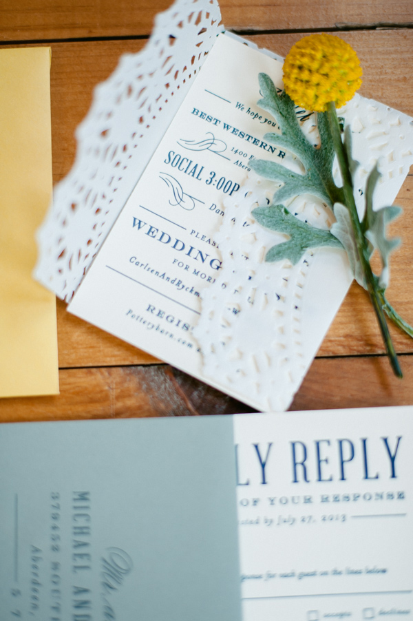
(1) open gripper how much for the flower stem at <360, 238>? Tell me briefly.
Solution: Around 0.3 centimetres, I'd say.
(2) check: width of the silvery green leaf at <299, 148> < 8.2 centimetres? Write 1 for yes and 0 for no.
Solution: 1
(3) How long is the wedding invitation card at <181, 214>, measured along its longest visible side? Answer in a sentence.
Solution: It comes to about 13.6 centimetres.
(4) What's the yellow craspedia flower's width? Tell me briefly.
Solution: Probably around 3.0 centimetres.
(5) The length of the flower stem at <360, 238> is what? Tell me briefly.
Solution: 11.5 centimetres, roughly.
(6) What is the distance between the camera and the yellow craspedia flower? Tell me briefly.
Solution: About 23.3 centimetres.
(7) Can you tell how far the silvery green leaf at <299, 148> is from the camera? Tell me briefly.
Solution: 25.5 centimetres from the camera.
